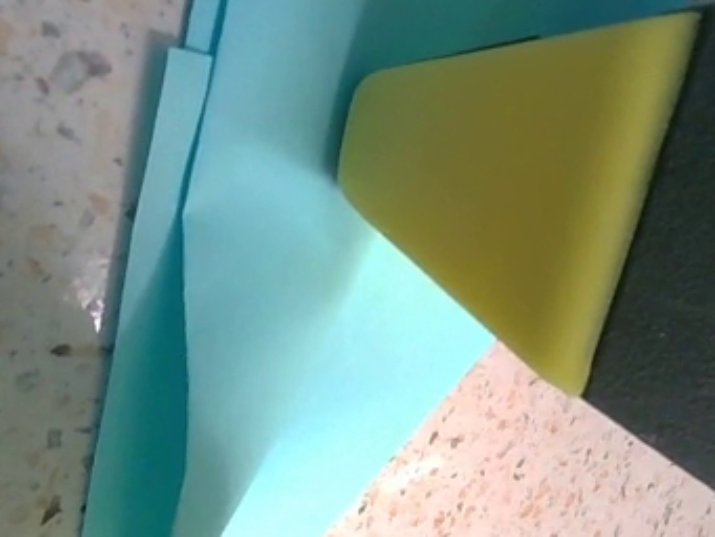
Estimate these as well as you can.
the depth at the spot at pixel column 110, row 28 (millimetres)? 77
If I'm looking through this camera, how far away is the paper near column 311, row 309 (millimetres)? 106
Please estimate how far the paper near column 311, row 309 lies from the spot at pixel column 344, row 204. Use millimetres. 14
For the log: distance between the spot at pixel column 13, row 164 and the spot at pixel column 7, row 24 (millimetres)? 13
